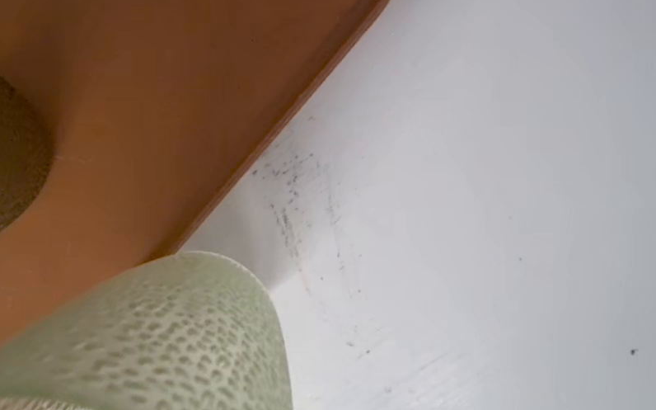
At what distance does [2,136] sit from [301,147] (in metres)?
0.106

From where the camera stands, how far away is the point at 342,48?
208mm

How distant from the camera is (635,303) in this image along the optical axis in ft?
0.756

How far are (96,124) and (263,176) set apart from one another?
0.224 ft

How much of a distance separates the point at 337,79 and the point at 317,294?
80 millimetres

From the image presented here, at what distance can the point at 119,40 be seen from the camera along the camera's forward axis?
0.215m

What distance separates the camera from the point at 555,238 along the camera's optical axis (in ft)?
0.747

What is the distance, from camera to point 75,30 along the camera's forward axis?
0.705ft

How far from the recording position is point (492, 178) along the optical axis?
8.88 inches

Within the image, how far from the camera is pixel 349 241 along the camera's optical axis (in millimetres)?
227

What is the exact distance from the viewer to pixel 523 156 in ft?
0.738

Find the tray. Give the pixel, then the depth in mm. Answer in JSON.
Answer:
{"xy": [183, 1], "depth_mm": 215}

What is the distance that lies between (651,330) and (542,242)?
2.23 inches

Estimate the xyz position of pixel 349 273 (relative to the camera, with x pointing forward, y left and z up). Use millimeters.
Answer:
(228, -8, -27)

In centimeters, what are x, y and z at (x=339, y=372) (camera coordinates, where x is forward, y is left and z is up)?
(23.1, -0.4, -6.7)
